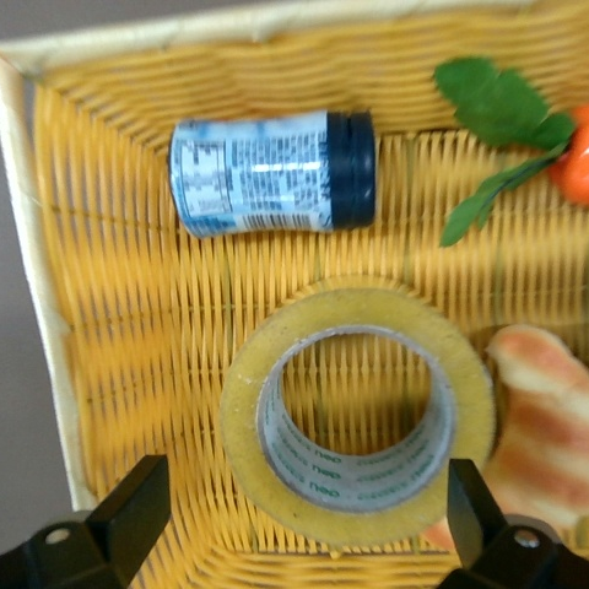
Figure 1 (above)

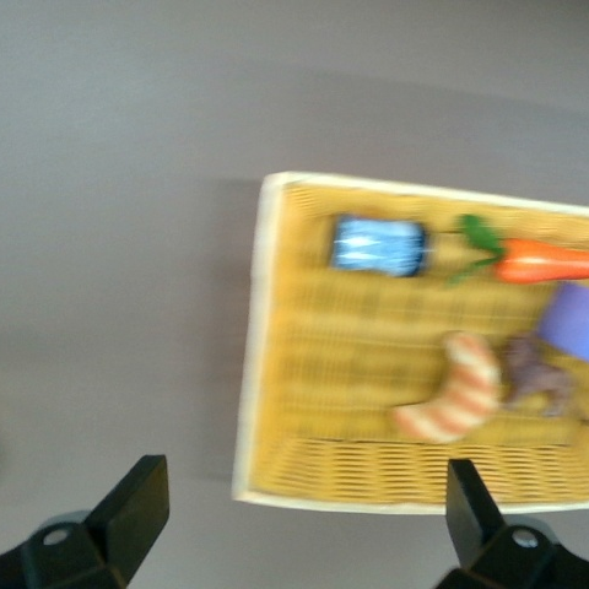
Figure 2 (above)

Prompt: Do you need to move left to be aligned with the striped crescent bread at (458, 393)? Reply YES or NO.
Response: NO

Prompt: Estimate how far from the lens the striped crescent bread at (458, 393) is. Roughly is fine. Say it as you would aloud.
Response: eighteen inches

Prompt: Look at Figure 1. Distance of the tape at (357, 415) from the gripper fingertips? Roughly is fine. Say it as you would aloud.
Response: three inches

